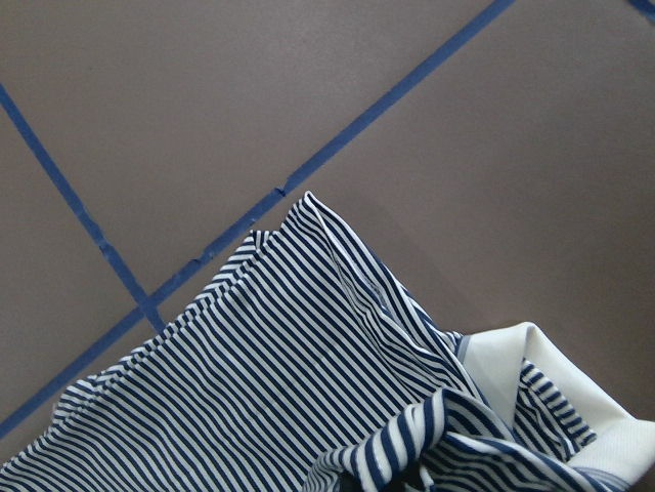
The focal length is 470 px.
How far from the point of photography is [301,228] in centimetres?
31.9

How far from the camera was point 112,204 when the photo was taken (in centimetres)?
36.0

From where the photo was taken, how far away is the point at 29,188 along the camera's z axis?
14.72 inches

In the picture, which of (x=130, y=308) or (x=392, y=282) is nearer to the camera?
(x=392, y=282)

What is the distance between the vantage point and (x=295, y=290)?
31.1 centimetres

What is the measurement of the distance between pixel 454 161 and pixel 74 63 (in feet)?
1.033

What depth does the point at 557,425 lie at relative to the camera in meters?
0.270

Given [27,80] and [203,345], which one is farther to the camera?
[27,80]

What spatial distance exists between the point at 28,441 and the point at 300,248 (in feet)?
0.799

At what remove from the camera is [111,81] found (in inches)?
14.86

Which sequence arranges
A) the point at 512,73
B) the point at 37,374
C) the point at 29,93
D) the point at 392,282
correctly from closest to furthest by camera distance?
the point at 392,282 < the point at 512,73 < the point at 37,374 < the point at 29,93

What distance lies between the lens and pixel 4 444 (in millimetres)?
341

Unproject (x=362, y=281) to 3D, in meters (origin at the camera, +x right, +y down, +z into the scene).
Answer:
(0.022, 0.023, 0.300)

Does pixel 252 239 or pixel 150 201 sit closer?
pixel 252 239

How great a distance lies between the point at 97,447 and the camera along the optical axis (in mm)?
328

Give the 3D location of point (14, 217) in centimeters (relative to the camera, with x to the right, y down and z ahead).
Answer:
(-24.7, -2.1, 37.2)

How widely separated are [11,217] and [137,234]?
11.1 cm

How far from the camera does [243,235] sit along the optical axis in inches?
13.20

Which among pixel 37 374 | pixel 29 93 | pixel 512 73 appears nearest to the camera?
pixel 512 73

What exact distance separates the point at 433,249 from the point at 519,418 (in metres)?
0.113

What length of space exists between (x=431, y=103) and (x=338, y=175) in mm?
82

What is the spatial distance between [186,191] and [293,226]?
9.0 centimetres

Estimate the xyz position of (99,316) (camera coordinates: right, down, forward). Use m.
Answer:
(-0.166, 0.052, 0.344)
